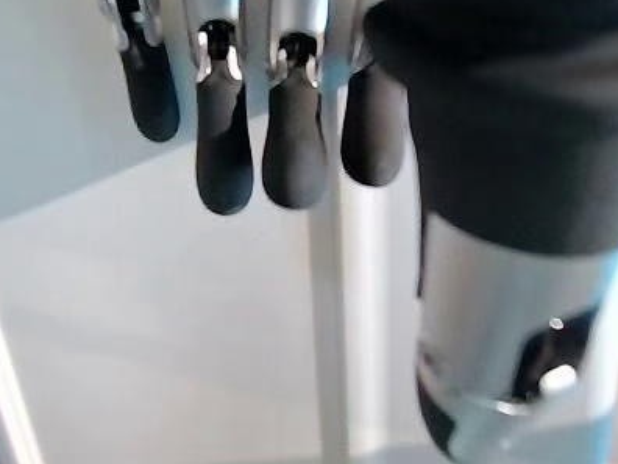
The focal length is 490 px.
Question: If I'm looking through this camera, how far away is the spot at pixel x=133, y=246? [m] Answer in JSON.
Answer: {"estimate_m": 0.178}

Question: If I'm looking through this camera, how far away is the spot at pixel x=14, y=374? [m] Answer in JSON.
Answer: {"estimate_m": 0.199}

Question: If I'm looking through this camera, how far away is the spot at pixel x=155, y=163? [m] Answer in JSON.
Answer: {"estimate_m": 0.163}

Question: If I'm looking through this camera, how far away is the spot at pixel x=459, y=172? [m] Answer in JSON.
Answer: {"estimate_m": 0.059}

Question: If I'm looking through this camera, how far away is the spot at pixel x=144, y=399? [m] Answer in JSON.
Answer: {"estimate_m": 0.199}

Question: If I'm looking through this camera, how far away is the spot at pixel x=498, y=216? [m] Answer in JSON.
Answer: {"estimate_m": 0.059}

